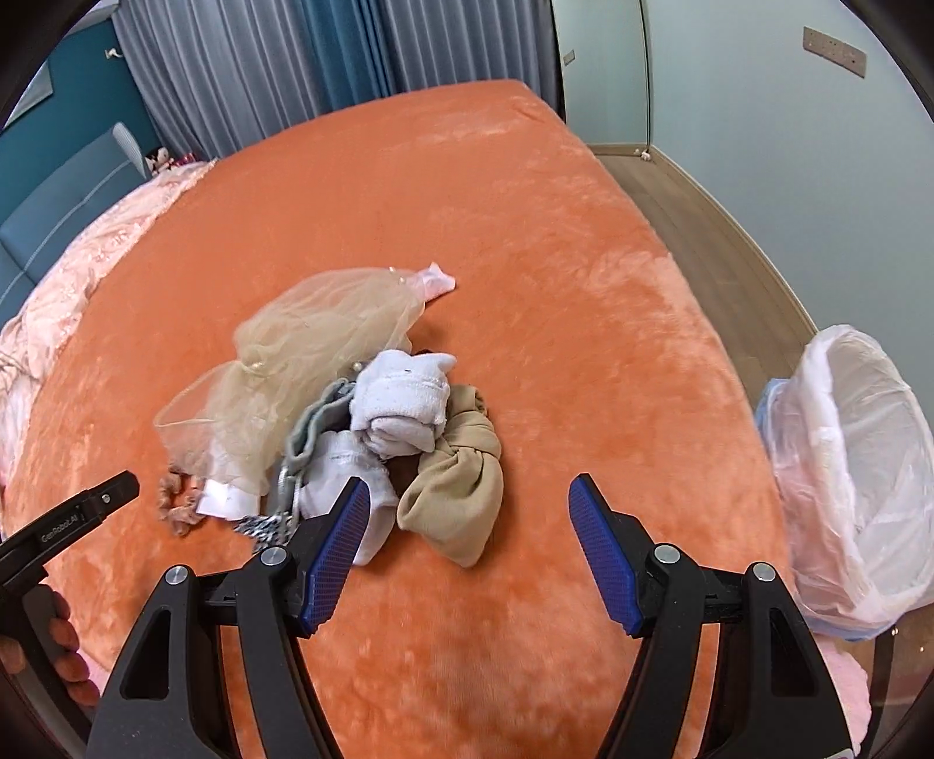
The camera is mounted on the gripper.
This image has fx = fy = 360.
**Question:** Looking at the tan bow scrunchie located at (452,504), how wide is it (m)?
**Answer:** 0.04 m

